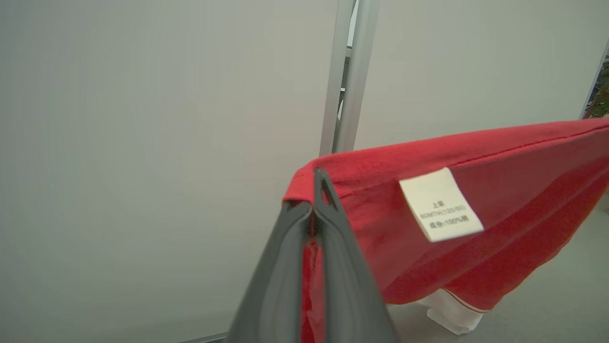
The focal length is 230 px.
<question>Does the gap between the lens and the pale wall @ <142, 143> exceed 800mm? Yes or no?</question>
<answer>no</answer>
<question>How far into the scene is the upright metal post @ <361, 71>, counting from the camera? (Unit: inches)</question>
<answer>Somewhere near 17.7in.</answer>
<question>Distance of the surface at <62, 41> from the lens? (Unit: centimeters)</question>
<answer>Depth: 29.8cm.</answer>
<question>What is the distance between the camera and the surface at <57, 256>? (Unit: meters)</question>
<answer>It's roughly 0.376m from the lens.</answer>
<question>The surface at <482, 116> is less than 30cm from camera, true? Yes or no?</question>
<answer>no</answer>
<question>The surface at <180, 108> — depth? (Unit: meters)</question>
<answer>It's 0.375m away.</answer>
